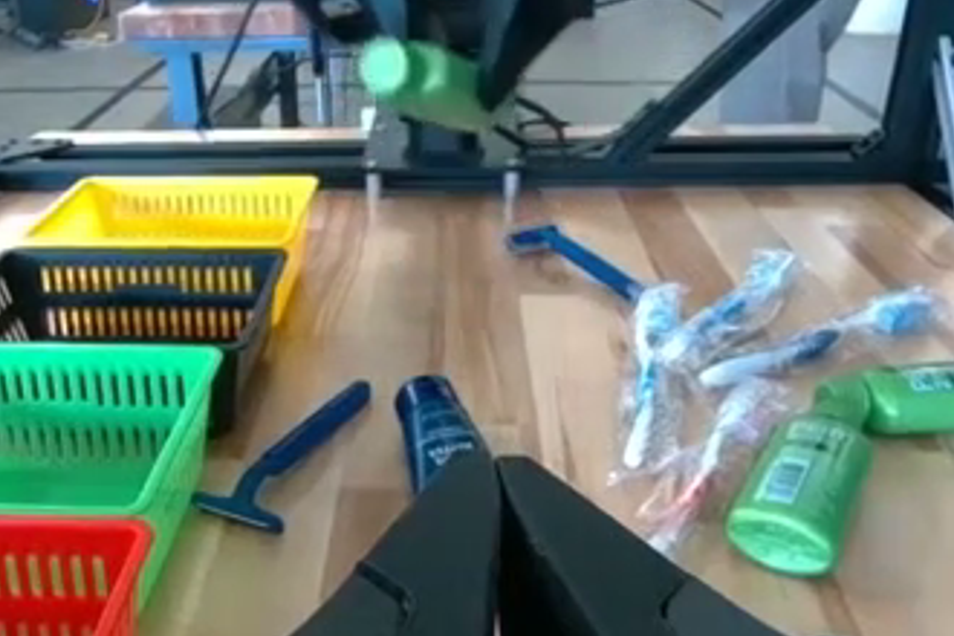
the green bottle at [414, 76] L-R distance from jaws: 0.7 cm to the left
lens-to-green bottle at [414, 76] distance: 39.6 cm
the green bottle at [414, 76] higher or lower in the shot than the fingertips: higher
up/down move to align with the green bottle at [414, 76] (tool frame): 2.9 cm up
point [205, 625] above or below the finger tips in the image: below
